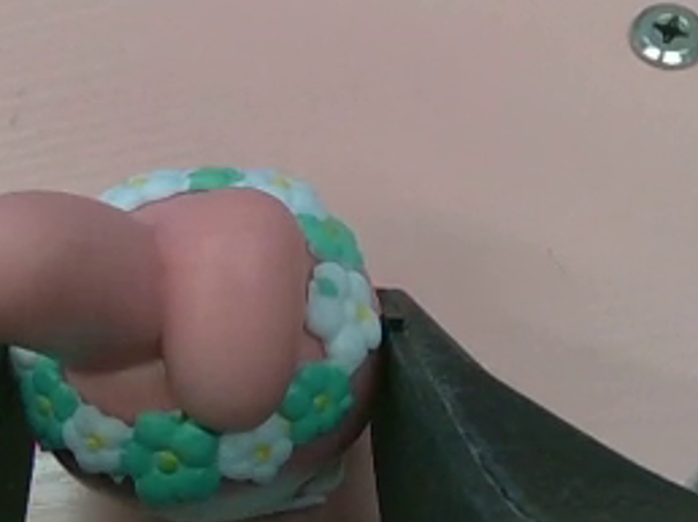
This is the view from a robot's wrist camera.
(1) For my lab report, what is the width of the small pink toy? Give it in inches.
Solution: 1.6 in or so.
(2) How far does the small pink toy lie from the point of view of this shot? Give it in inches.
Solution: It's roughly 4.2 in from the lens.
